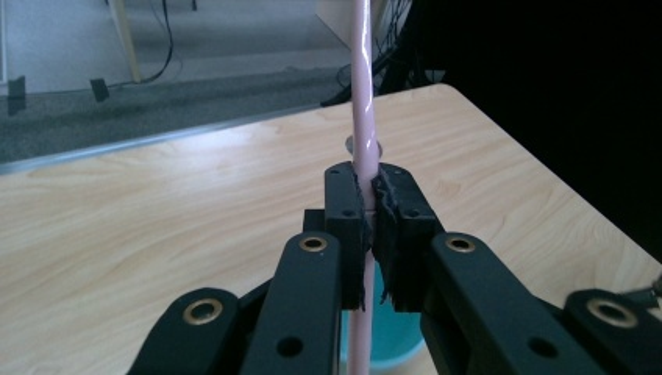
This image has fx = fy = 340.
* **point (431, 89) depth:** 57.8 cm
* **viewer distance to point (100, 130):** 105.3 cm
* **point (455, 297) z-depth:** 6.2 cm
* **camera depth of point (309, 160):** 40.2 cm
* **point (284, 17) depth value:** 183.2 cm
